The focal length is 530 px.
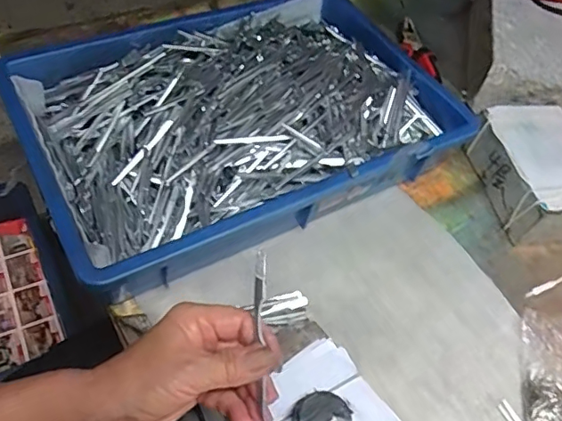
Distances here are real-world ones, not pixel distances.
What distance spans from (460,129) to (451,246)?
0.12 m

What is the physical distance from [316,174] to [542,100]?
297mm

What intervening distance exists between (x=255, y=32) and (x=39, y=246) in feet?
1.52

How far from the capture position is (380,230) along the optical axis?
1.778 feet

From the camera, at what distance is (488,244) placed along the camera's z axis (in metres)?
0.55

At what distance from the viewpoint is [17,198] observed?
0.72m

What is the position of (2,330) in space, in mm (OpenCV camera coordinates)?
(-364, 157, 677)

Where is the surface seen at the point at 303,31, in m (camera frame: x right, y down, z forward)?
(0.025, -0.204, 0.597)

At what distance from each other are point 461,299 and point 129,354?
1.053ft

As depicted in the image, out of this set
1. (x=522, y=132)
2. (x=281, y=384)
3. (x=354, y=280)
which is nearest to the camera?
(x=281, y=384)

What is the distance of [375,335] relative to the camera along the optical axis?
0.48 meters

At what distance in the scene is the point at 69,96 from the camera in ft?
1.70

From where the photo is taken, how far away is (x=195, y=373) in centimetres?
31.0

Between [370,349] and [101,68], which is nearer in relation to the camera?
[370,349]

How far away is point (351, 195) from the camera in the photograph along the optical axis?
1.756 feet

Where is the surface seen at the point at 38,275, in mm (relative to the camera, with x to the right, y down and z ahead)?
(-342, 92, 731)

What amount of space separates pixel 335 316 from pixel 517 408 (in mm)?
165

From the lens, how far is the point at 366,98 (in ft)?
1.77

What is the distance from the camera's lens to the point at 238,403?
0.34m

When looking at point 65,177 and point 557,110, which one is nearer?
point 65,177

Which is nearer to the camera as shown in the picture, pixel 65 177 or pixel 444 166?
pixel 65 177

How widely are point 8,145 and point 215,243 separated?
33.65 inches

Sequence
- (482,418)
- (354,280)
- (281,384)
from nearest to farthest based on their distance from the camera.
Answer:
(281,384) < (482,418) < (354,280)
